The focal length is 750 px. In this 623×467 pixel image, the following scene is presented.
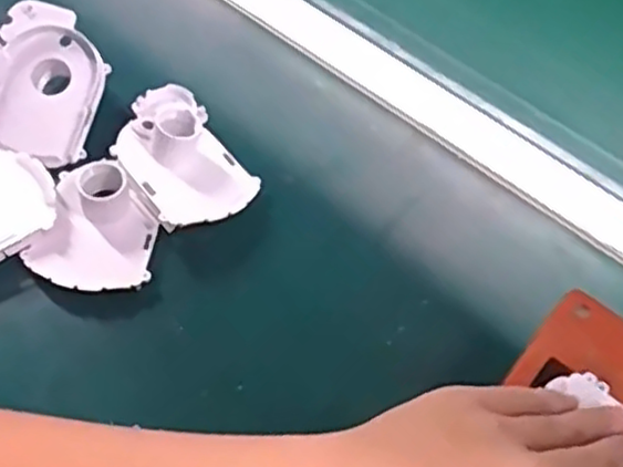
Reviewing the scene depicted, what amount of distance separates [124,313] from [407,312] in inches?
6.17

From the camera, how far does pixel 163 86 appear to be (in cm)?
46.8

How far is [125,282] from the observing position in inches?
15.89

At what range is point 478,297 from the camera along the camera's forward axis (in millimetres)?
440

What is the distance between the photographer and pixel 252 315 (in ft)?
1.352

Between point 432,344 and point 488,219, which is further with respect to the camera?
point 488,219

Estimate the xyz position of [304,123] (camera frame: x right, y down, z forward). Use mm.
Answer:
(-4, -71, 483)

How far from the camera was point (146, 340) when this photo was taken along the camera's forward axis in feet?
1.312

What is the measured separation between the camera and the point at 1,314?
39.8 centimetres

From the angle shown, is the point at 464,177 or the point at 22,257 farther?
the point at 464,177

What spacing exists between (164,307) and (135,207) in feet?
0.207

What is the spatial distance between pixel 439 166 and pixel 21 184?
252 mm

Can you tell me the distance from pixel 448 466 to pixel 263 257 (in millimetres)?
200

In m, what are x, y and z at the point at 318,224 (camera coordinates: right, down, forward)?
(0.004, -0.006, 0.442)

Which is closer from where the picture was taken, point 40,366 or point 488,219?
point 40,366

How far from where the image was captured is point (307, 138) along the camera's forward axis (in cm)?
47.6

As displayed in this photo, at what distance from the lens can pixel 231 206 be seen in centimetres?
43.0

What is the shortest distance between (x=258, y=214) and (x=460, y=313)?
130 mm

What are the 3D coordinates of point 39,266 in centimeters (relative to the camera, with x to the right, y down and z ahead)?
(-14.9, 1.8, 40.5)

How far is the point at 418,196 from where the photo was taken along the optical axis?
460mm

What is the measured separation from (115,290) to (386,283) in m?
0.151
